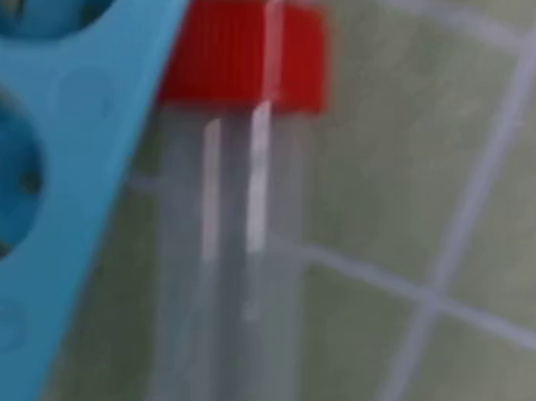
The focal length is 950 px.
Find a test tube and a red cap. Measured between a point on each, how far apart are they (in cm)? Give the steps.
Test tube: at (241, 94), depth ≈ 14.3 cm
Red cap: at (249, 49), depth ≈ 14.2 cm
Difference across the image ≈ 0.7 cm
Depth difference = 14.3 - 14.2 = 0.1 cm
Total distance = sqrt(difference across the image^2 + depth difference^2) = sqrt(0.7^2 + 0.1^2) = 0.7 cm
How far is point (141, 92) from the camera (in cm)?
12.3
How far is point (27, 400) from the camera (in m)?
0.13
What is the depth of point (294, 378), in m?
0.18
